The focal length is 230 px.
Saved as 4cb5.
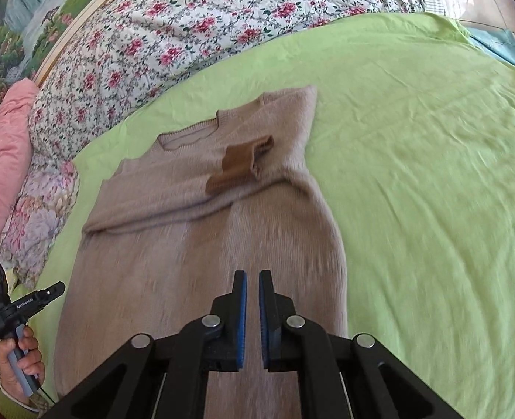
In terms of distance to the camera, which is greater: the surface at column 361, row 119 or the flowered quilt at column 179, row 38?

the flowered quilt at column 179, row 38

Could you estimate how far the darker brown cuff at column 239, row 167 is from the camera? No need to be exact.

25 cm

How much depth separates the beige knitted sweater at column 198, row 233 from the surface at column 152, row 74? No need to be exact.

19 cm

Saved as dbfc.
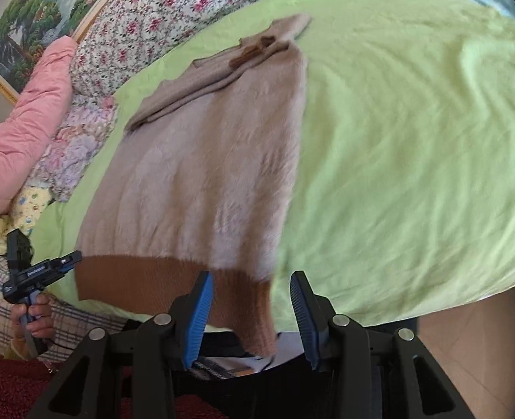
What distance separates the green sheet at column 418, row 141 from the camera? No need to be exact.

11 cm

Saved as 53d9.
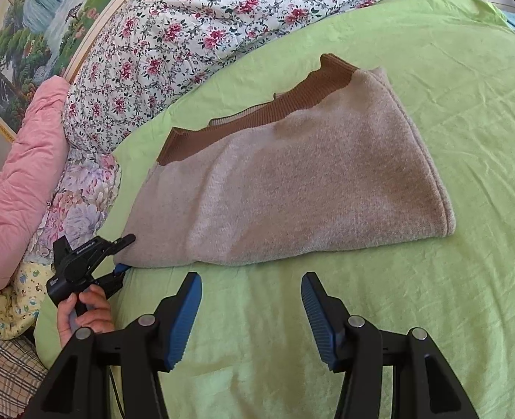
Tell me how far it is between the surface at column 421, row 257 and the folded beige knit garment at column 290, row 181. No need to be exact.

14 cm

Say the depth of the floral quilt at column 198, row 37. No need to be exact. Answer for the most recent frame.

40 cm

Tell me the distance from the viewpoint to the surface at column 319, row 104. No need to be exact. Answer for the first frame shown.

29 cm

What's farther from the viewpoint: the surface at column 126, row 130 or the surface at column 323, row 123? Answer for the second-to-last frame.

the surface at column 126, row 130

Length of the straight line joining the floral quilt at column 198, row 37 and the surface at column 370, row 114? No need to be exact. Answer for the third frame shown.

44 cm

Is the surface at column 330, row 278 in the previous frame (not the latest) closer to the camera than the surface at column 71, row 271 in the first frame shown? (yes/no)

yes

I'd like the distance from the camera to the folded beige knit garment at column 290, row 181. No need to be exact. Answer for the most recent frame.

23 cm

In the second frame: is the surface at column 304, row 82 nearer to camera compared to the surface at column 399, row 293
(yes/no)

no

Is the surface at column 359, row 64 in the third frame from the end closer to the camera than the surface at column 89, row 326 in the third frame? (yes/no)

no

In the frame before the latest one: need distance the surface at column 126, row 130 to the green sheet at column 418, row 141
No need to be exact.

60 cm

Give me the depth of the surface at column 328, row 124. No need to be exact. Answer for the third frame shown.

22 cm

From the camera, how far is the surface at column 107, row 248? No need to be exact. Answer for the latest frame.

29 cm

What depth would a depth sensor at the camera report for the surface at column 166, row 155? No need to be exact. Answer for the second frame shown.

29 cm

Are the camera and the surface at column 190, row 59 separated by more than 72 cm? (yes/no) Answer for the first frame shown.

no

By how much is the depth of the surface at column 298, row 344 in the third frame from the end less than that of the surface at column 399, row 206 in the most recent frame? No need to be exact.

7 cm

